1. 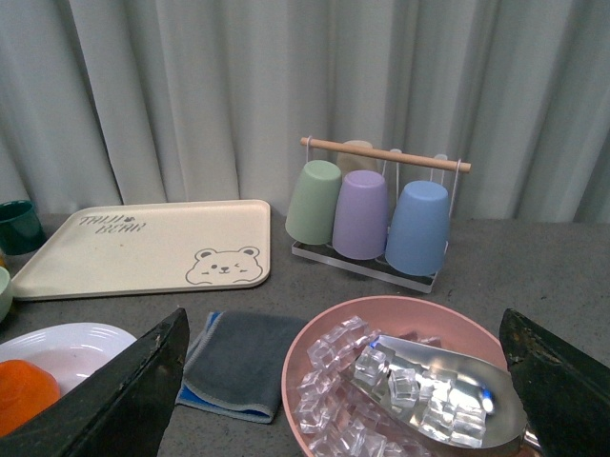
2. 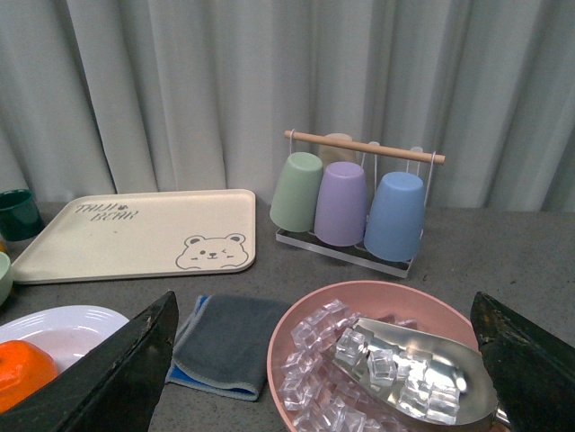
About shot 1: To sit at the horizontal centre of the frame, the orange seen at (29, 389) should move right.
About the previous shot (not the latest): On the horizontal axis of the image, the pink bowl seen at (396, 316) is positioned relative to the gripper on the right.
